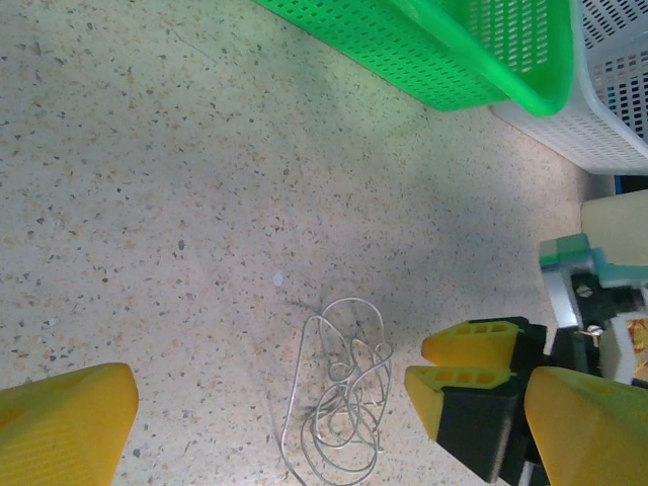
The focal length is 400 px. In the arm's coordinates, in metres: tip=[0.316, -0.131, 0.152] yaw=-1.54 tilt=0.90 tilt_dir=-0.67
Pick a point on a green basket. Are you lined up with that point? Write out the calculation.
Green basket: pixel (476, 48)
Where the gripper would land if it went straight down: (158, 344)
Offset right in the picture ≈ 0.137 m
Offset up in the picture ≈ 0.172 m
Picture right, in the arm's axes = (cos(yaw), sin(yaw)) = (cos(-1.54), sin(-1.54)) = (0.031, -1.000)
Picture up, in the arm's axes = (-sin(yaw), cos(yaw)) = (1.000, 0.031)
Move = offset right × picture right + offset up × picture up = 0.137 × (0.031, -1.000) + 0.172 × (1.000, 0.031) = (0.176, -0.132) m
Target = tip + move = (0.316, -0.131) + (0.176, -0.132) = (0.492, -0.263) m
Length of the move = √(0.176² + (-0.132)²) = 0.220 m
Lined up (within 0.02 m)? 0.220 ≥ 0.02, so no
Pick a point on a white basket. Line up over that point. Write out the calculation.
White basket: pixel (599, 129)
Where the gripper would land if it went straight down: (158, 344)
Offset right in the picture ≈ 0.370 m
Offset up in the picture ≈ 0.195 m
Picture right, in the arm's axes = (cos(yaw), sin(yaw)) = (cos(-1.54), sin(-1.54)) = (0.031, -1.000)
Picture up, in the arm's axes = (-sin(yaw), cos(yaw)) = (1.000, 0.031)
Move = offset right × picture right + offset up × picture up = 0.370 × (0.031, -1.000) + 0.195 × (1.000, 0.031) = (0.206, -0.364) m
Target = tip + move = (0.316, -0.131) + (0.206, -0.364) = (0.522, -0.495) m
Length of the move = √(0.206² + (-0.364)²) = 0.418 m
Lined up to begin with (within 0.02 m)? 0.418 ≥ 0.02, so no
